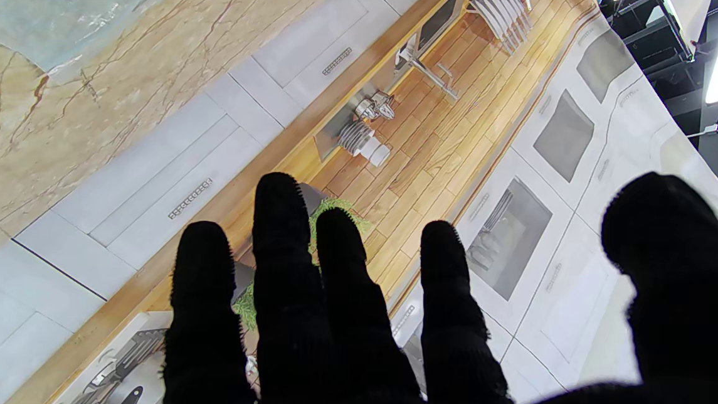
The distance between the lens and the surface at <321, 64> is 0.624 m.
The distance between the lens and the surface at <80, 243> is 0.450 m.
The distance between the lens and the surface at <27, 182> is 0.340 m.
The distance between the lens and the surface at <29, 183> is 0.344 m.
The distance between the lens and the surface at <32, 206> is 0.392 m.
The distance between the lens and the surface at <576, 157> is 0.786 m.
